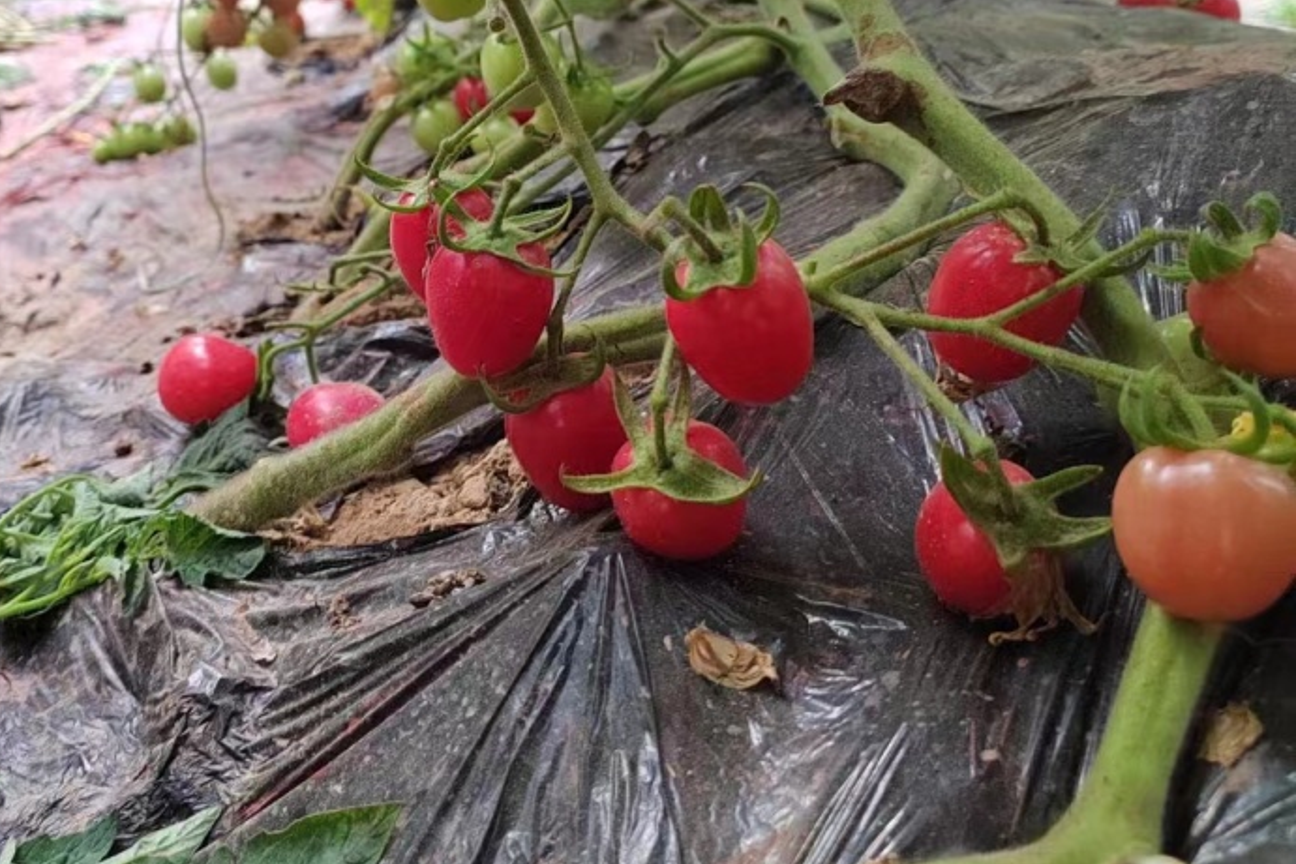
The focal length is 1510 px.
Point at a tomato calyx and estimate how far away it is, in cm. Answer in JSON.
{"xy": [1026, 535], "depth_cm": 24.5}
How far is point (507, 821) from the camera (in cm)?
26.5
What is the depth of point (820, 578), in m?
0.298
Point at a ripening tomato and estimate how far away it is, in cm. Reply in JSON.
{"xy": [749, 330], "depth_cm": 25.7}
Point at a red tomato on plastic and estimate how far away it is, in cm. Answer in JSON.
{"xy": [991, 291], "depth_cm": 27.7}
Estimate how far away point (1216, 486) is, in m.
0.219
